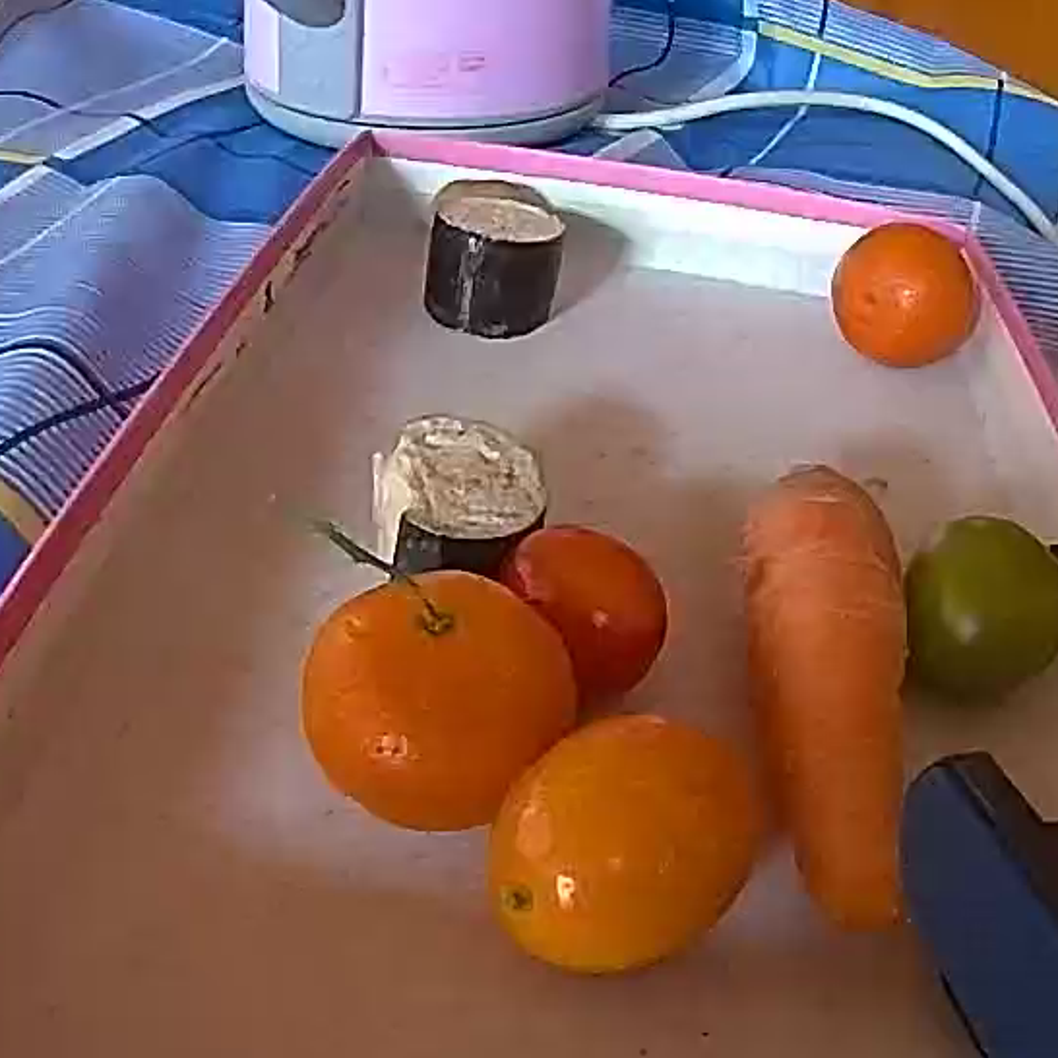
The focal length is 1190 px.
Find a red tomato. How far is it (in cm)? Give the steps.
Pixel: (595, 607)
Edges: (546, 527), (645, 679)
Apparent size = √((645 − 546)² + (679 − 527)²) = 181 px
Real size ≈ 3.1 cm
Depth = focal length × real size / apparent size = 1190 × 3.1 / 181 = 20.4 cm
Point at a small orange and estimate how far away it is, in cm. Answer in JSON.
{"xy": [905, 293], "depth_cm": 29.2}
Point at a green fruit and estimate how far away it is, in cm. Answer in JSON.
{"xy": [987, 607], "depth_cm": 19.1}
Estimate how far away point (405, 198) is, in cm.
35.1
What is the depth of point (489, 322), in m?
0.303
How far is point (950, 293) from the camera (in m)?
0.289
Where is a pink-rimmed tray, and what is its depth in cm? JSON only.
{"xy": [146, 438], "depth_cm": 21.6}
